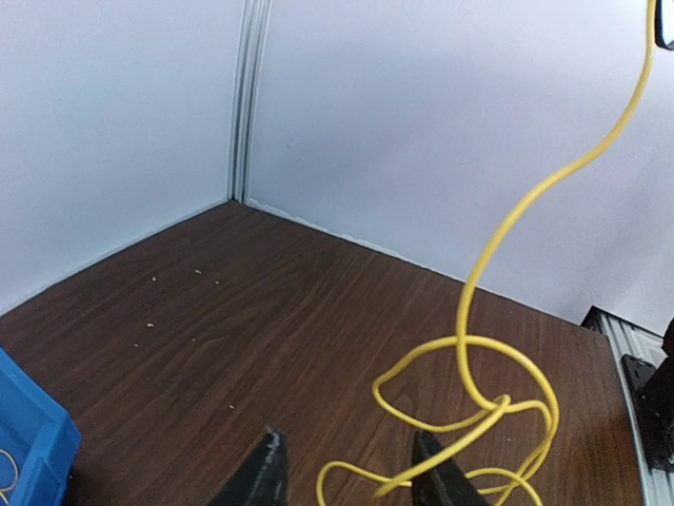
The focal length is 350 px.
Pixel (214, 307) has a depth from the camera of 37.7 centimeters.
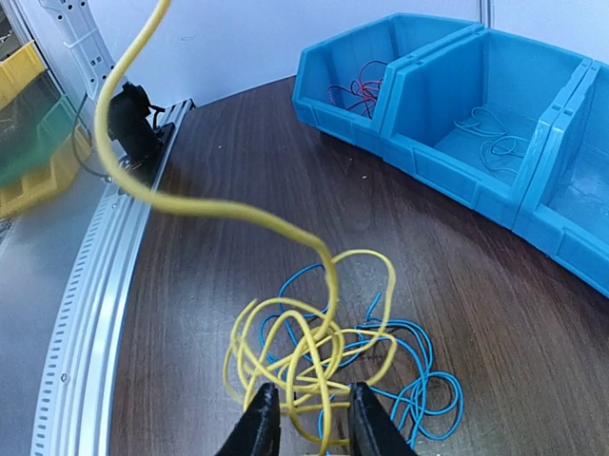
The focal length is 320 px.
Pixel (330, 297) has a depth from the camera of 26.4 centimeters.
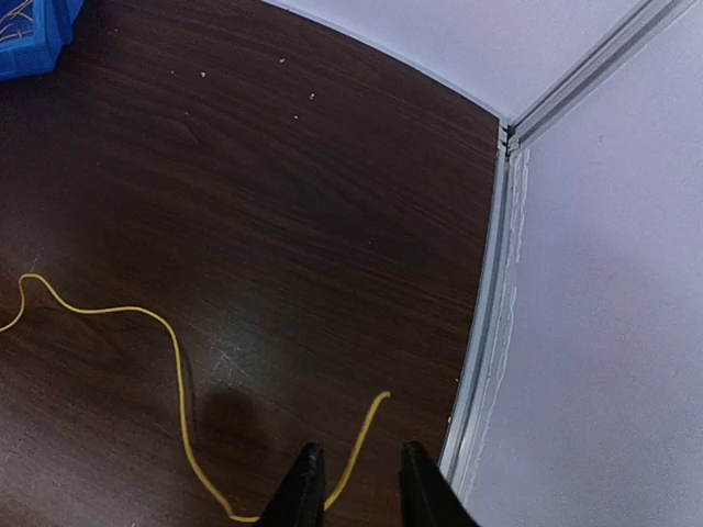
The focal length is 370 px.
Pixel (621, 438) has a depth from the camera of 17.9 centimeters.
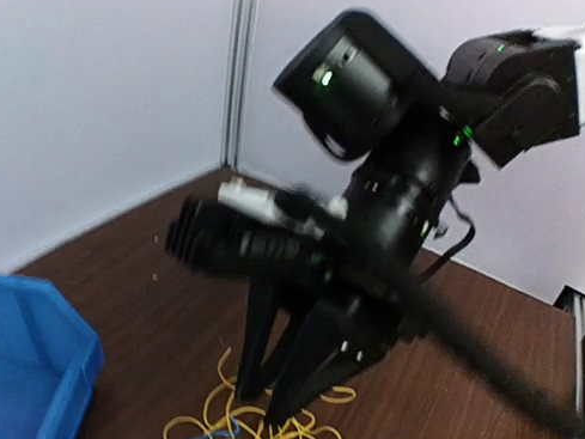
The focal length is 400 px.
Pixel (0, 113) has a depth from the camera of 40.4 centimeters.
